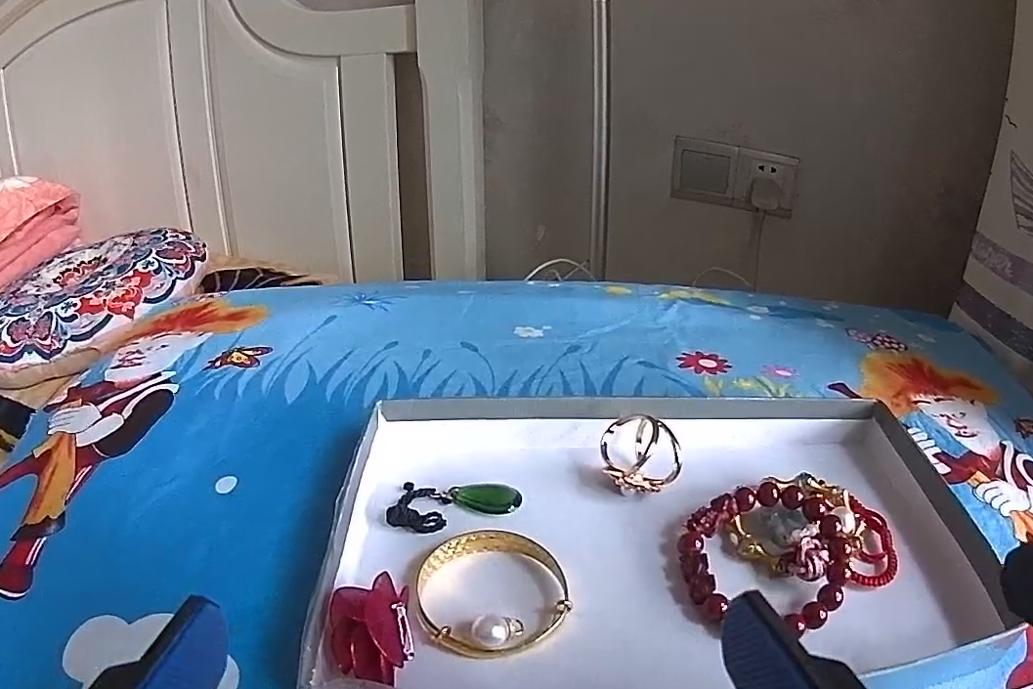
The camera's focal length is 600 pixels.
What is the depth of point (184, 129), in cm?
84.0
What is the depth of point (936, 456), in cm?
30.9
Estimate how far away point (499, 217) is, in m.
0.849
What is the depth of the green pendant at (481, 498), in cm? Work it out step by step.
Actual span ≈ 3.4 cm
Edge pixels: (450, 498), (521, 498)
Apparent span = 521 - 450 = 71 px
Distance = focal length × actual span / apparent span = 600 × 3.4 / 71 = 28.7 cm
